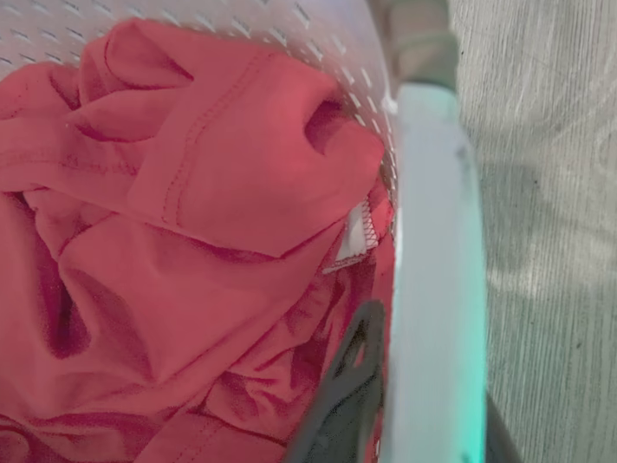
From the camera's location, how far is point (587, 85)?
191mm

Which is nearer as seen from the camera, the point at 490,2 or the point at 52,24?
the point at 52,24

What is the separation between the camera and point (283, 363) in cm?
17.1

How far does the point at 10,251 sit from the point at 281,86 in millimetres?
119

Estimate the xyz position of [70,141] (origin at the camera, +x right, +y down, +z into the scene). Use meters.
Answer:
(-0.083, -0.032, 0.169)

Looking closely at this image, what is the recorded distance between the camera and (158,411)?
0.581ft

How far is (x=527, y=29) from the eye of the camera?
0.202 metres

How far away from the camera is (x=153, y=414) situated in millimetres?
181

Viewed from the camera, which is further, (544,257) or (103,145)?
(544,257)

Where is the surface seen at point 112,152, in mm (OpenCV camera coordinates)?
(-69, -28, 168)

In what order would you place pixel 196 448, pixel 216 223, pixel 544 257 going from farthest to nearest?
pixel 544 257, pixel 196 448, pixel 216 223

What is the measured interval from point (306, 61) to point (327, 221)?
0.053 meters

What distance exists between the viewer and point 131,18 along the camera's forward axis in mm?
159

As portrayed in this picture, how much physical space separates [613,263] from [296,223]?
15.7 cm

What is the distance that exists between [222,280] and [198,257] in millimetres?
11

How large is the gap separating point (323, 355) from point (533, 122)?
0.151 metres

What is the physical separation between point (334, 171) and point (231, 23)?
5.9 centimetres

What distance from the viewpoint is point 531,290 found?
0.644 ft

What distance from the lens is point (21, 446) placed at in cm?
19.3

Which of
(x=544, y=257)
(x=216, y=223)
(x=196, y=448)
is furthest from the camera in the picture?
(x=544, y=257)

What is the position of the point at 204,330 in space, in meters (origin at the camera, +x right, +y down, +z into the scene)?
(-0.036, 0.035, 0.161)

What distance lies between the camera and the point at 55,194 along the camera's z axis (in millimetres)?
173
